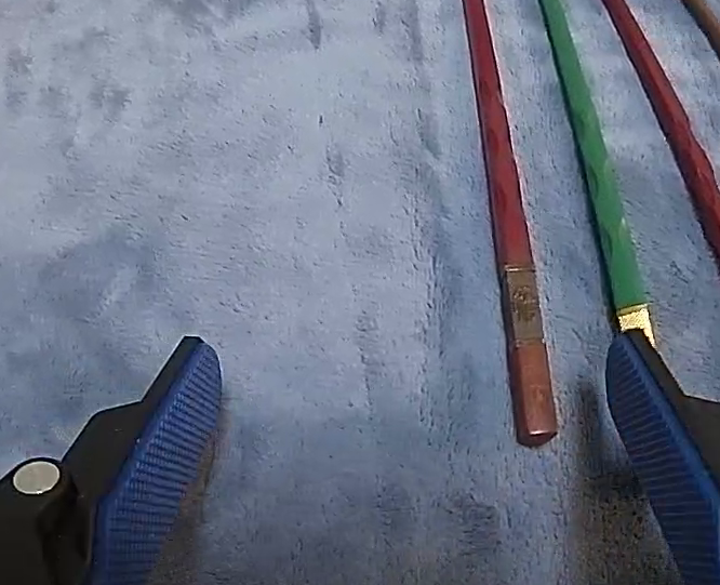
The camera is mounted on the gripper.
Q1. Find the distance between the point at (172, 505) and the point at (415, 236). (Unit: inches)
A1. 3.3 in.

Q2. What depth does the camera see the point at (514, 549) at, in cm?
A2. 12.1 cm.

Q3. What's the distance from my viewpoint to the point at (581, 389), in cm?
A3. 13.5 cm.

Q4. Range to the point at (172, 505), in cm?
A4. 10.1 cm.

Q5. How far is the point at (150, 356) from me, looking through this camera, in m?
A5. 0.143 m.

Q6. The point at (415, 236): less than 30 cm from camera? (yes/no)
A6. Yes.

